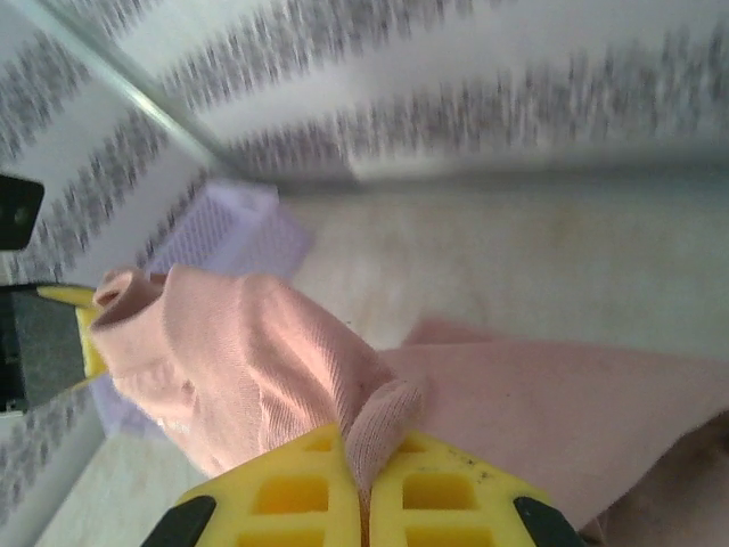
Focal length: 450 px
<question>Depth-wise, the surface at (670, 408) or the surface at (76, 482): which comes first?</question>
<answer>Looks like the surface at (670, 408).</answer>
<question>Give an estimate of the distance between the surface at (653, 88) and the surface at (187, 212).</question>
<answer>I get 67.8 cm.</answer>
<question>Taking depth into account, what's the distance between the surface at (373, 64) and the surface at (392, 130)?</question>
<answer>~8.7 cm</answer>
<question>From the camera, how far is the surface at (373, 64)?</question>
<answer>Estimated at 41.8 cm.</answer>
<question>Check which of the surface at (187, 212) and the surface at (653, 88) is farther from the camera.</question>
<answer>The surface at (187, 212), it's more distant.</answer>
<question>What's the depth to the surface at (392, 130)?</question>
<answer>Looks like 49.3 cm.</answer>
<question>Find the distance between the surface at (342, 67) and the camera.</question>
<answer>Estimated at 44.5 cm.</answer>
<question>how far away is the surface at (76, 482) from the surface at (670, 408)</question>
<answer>I get 75.7 cm.</answer>
